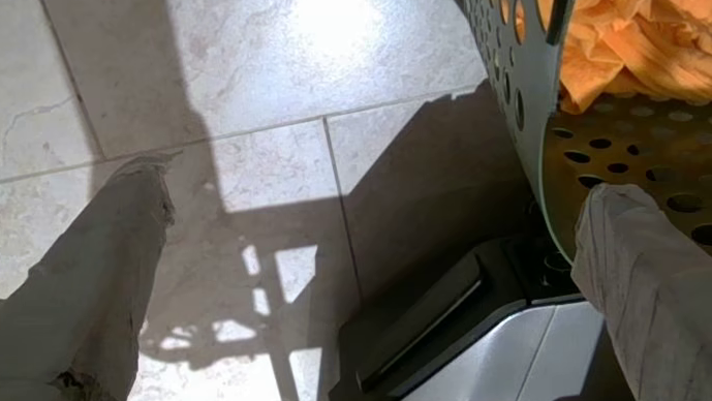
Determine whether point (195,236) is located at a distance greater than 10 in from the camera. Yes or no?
yes
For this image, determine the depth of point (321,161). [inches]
25.0 in
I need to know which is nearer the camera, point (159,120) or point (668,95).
point (668,95)
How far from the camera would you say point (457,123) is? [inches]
24.6 in
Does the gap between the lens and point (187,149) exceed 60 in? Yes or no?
no
